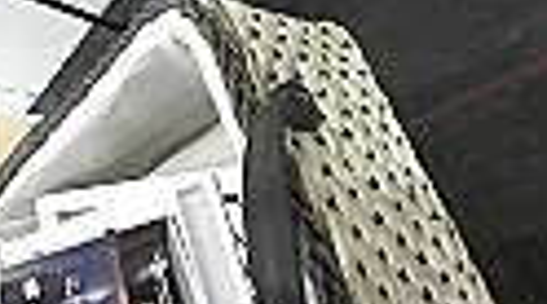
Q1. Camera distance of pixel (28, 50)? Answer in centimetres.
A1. 161.5

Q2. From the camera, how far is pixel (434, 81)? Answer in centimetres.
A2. 77.6

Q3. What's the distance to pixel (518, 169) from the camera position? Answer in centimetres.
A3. 67.8

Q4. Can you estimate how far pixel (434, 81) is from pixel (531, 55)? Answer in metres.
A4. 0.150

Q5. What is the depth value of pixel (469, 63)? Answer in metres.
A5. 0.743

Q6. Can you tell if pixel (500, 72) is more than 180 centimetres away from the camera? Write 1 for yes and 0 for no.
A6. 0

